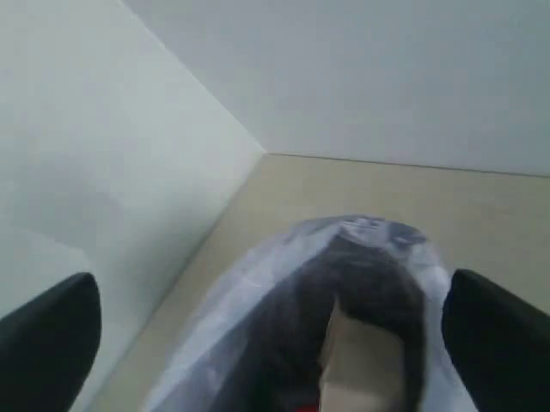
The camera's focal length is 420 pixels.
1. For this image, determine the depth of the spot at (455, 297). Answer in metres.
Approx. 0.113 metres.
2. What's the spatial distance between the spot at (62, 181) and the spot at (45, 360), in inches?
Approx. 26.9 inches.
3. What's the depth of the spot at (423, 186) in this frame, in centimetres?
Approx. 63.8 centimetres.
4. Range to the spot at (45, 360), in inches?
Approx. 3.7 inches.
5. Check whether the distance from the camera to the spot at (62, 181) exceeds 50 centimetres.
Yep.
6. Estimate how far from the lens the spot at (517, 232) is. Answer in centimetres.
Approx. 50.5 centimetres.
